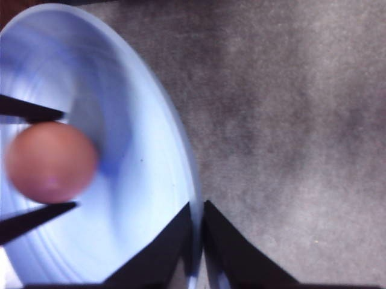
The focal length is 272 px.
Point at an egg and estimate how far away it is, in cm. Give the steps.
Location: (51, 161)
Edges: (51, 121), (51, 203)
Size in pixels = 203 - 121 = 82 px
Real size: about 4.6 cm
Distance from the camera = focal length * real size / size in pixels = 272 * 4.6 / 82 = 15.3 cm
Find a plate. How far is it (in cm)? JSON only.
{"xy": [139, 169], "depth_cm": 15.0}
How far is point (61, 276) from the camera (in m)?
0.176
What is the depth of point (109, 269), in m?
0.161
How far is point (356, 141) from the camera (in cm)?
14.5
